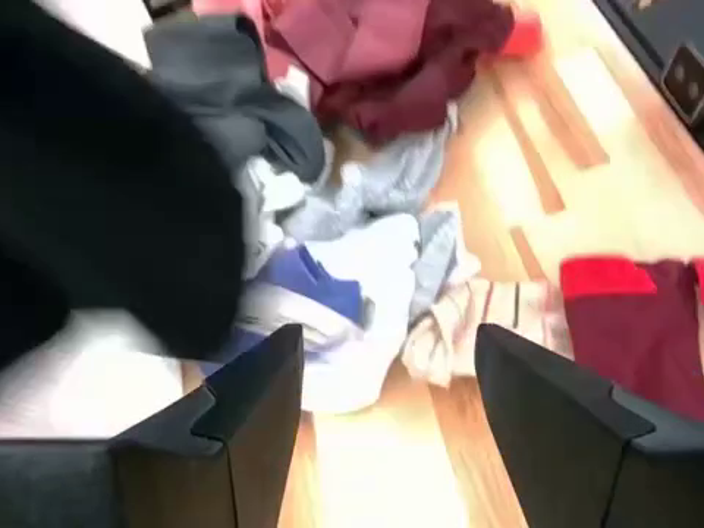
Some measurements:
If the gripper were to line up with the black garment at (204, 52), would it shift left or right?
left
What's the horizontal offset of the maroon sock at (631, 317) from the tool tip in this view in m?
right 0.159 meters
For the black garment at (204, 52), give the up-or-down offset from the gripper's boresight in the wrist image. I need it in m.
up 0.090 meters
